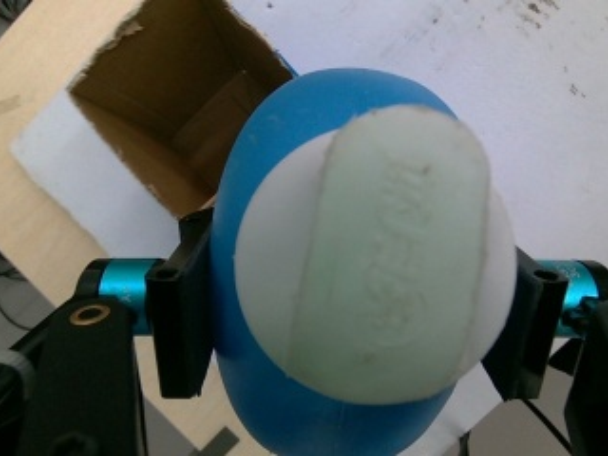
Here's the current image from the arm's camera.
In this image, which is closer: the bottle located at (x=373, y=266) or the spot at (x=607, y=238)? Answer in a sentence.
Of the spot at (x=607, y=238) and the bottle located at (x=373, y=266), the one nearer the lens is the bottle located at (x=373, y=266).
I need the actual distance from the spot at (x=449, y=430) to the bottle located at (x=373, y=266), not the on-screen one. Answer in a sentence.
distance from the spot at (x=449, y=430) to the bottle located at (x=373, y=266) is roughly 397mm
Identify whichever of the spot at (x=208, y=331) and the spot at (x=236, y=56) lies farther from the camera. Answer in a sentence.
Depth comparison of the spot at (x=208, y=331) and the spot at (x=236, y=56): the farther is the spot at (x=236, y=56).
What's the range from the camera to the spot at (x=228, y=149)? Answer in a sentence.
Looking through the camera, the spot at (x=228, y=149) is about 378mm away.
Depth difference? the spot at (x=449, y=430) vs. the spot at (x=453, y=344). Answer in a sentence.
Along the optical axis, the spot at (x=449, y=430) is offset behind the spot at (x=453, y=344) by 325mm.
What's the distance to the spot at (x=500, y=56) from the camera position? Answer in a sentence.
In this image, the depth of the spot at (x=500, y=56) is roughly 367mm.
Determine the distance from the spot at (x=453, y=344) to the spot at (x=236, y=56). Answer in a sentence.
The distance from the spot at (x=453, y=344) to the spot at (x=236, y=56) is 325mm.
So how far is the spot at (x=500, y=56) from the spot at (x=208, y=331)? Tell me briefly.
Straight-line distance, the spot at (x=500, y=56) to the spot at (x=208, y=331): 382mm.
